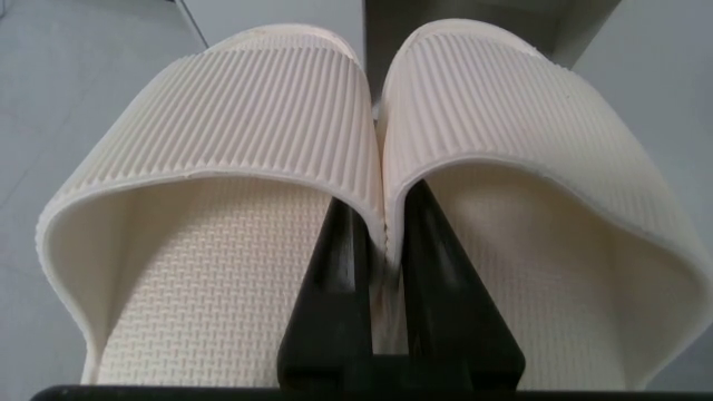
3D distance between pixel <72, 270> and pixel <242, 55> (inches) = 3.8
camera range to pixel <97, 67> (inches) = 33.6
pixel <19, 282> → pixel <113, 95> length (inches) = 16.8
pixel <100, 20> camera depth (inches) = 35.7
